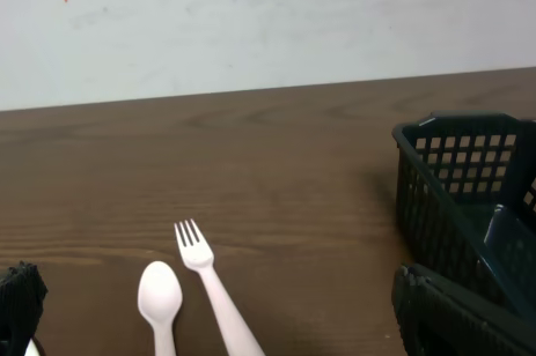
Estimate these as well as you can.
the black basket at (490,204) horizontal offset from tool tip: 9.8 inches to the right.
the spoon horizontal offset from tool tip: 1.6 inches to the left.
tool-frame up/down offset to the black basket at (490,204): 4.6 inches down.
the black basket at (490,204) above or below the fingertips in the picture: Above.
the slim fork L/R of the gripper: Left.
